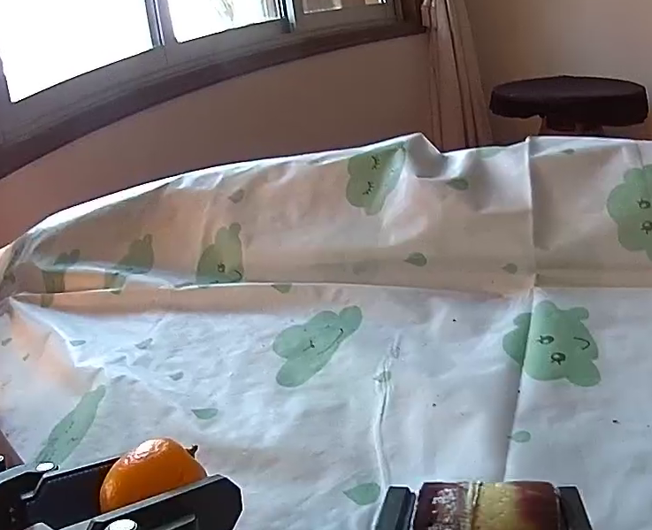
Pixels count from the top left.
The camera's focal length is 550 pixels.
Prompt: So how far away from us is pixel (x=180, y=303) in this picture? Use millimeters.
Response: 372 mm.

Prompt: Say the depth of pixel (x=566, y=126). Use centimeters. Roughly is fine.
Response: 176 cm.

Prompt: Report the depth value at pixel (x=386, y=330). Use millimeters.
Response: 280 mm.

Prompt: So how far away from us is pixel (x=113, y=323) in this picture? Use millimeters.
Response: 374 mm.

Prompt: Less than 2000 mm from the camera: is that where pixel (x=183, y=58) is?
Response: Yes.

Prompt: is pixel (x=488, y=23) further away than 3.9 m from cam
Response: No.

